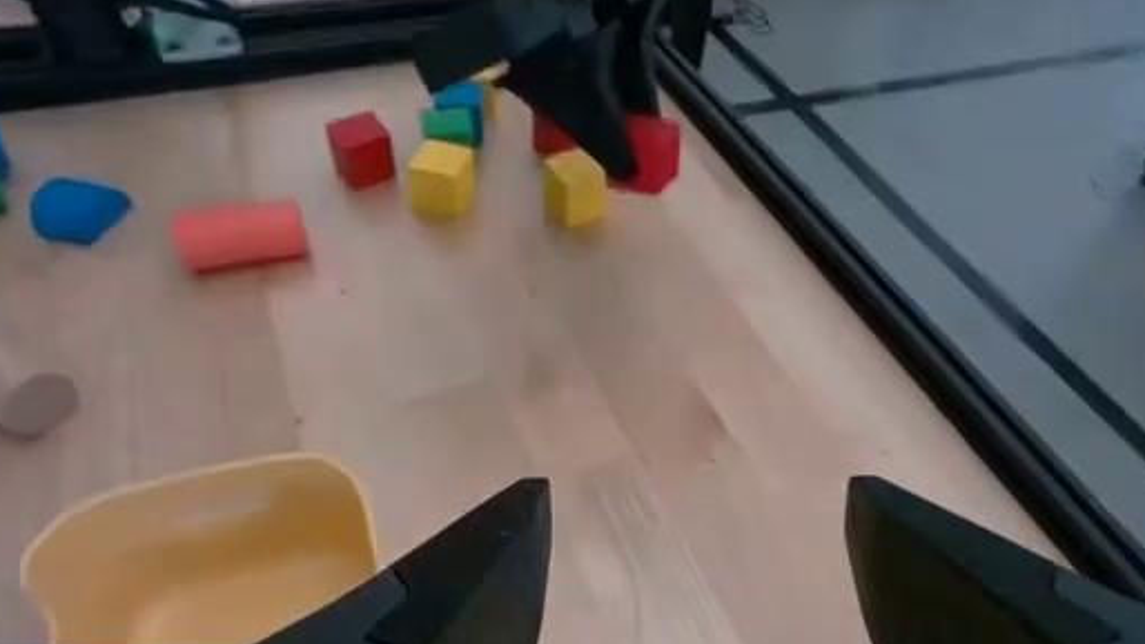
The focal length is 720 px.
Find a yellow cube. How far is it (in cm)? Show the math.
Position in the image: (439, 168)
Endpoints: (441, 141), (441, 217)
Span in the image = 217 - 141 = 76 px
True span: about 4.4 cm
Depth = focal length * true span / span in the image = 720 * 4.4 / 76 = 41.7 cm
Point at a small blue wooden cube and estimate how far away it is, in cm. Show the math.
Position in the image: (79, 208)
Endpoints: (75, 241), (84, 182)
Span in the image = sqrt((84 - 75)^2 + (241 - 182)^2) = 60 px
True span: about 3.3 cm
Depth = focal length * true span / span in the image = 720 * 3.3 / 60 = 39.6 cm
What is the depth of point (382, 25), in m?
0.532
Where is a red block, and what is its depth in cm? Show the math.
Position in the image: (361, 143)
Endpoints: (354, 117), (371, 186)
Span in the image = sqrt((371 - 354)^2 + (186 - 117)^2) = 71 px
True span: about 4.0 cm
Depth = focal length * true span / span in the image = 720 * 4.0 / 71 = 40.6 cm
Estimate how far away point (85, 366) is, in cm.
33.5
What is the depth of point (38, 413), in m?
0.306
